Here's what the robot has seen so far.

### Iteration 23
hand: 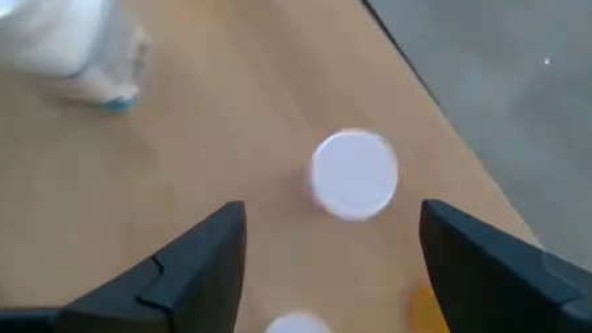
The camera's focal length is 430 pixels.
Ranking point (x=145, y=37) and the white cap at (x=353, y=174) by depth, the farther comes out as point (x=145, y=37).
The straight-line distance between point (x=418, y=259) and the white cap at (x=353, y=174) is 81 mm.
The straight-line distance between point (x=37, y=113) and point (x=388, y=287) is 168 mm.

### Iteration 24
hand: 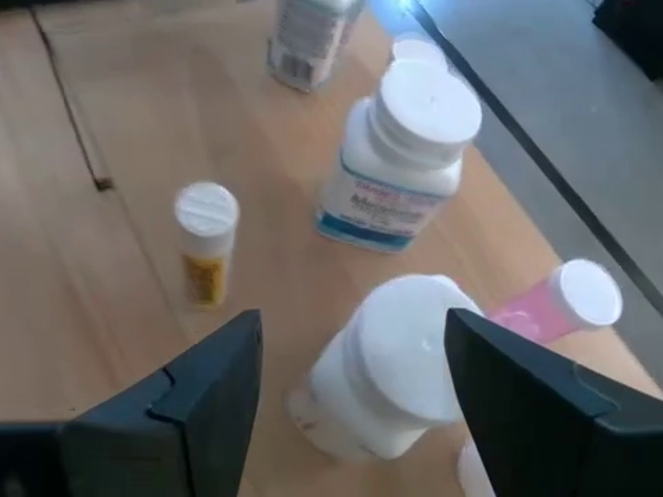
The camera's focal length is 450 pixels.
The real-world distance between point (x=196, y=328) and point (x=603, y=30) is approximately 2837 mm.
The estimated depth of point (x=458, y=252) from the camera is 239 mm.

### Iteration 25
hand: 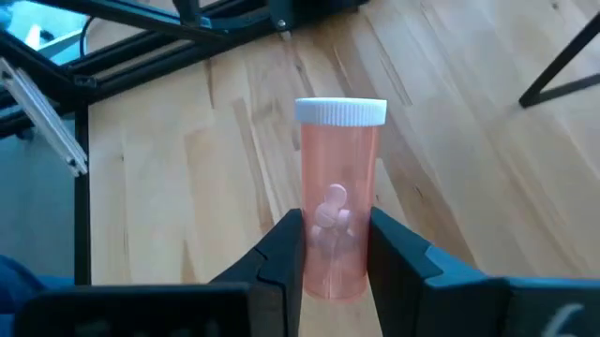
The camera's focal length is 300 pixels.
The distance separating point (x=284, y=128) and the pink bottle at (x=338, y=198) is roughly 281 mm.
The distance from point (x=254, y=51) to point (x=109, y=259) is 316 mm.

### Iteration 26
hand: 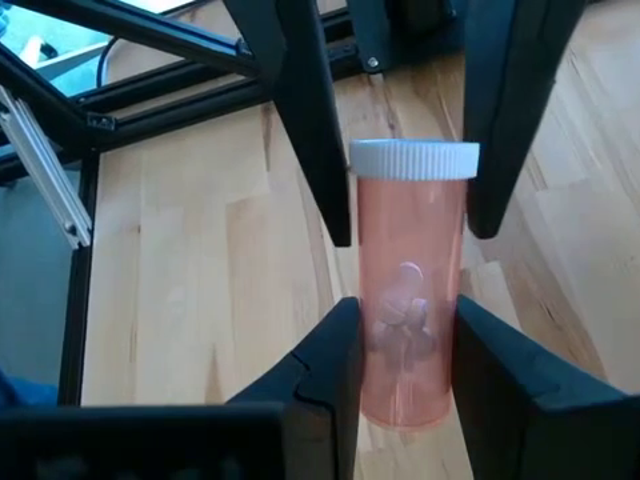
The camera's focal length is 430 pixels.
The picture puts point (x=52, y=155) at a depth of 428 mm.

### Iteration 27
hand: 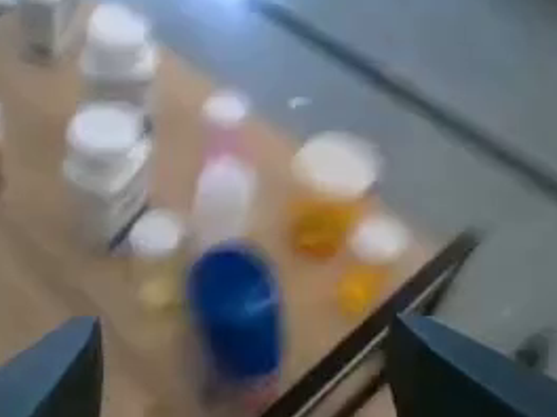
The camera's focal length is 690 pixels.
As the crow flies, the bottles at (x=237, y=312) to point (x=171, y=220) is 140 mm.
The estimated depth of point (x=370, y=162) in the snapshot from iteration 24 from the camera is 167 mm.
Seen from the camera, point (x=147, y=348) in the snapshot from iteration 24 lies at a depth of 318 mm.
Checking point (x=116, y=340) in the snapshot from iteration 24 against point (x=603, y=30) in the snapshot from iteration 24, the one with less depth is point (x=116, y=340) in the snapshot from iteration 24.
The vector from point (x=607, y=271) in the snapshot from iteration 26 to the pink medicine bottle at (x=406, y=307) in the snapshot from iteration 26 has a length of 277 mm.
